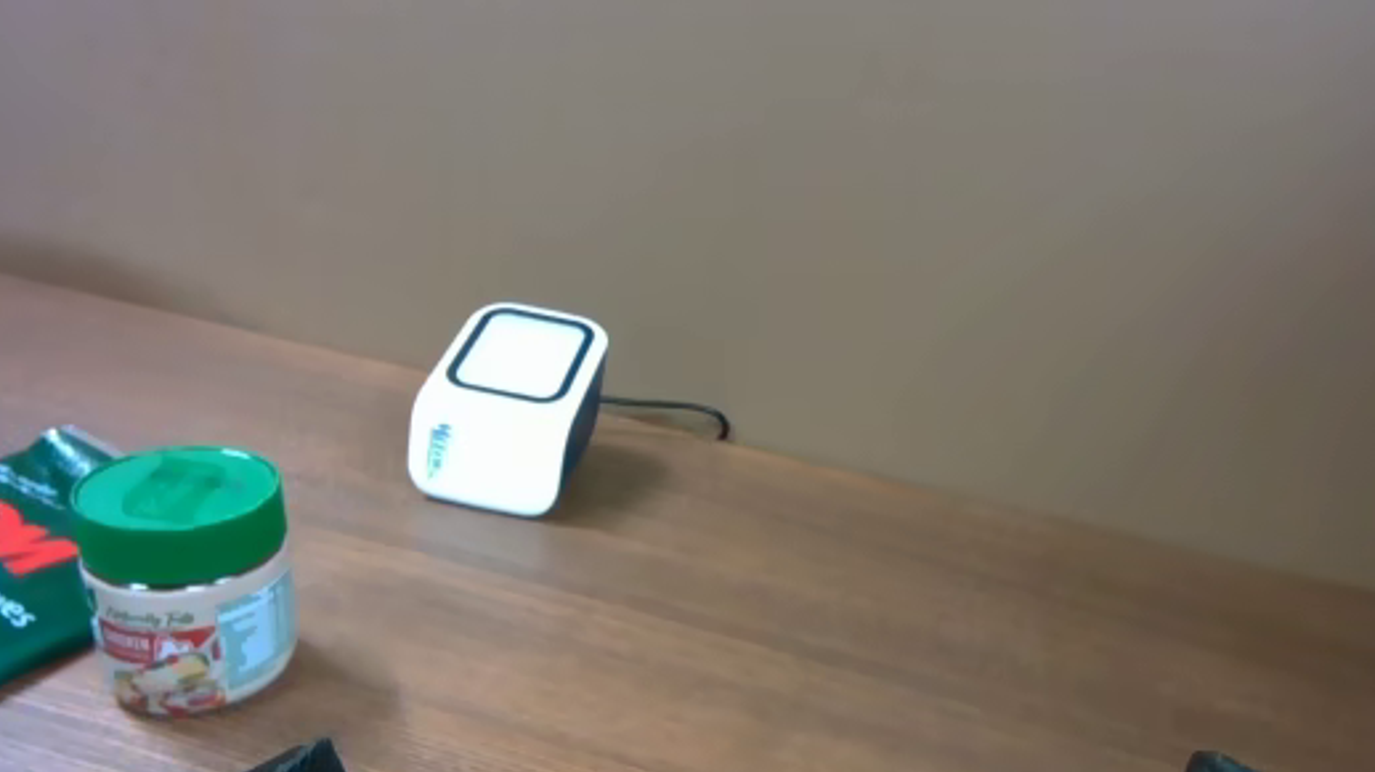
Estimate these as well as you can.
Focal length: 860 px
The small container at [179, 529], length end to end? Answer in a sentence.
The overall length of the small container at [179, 529] works out to 0.099 m.

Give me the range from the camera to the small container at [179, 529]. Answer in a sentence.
The small container at [179, 529] appears at a camera distance of 0.292 m.

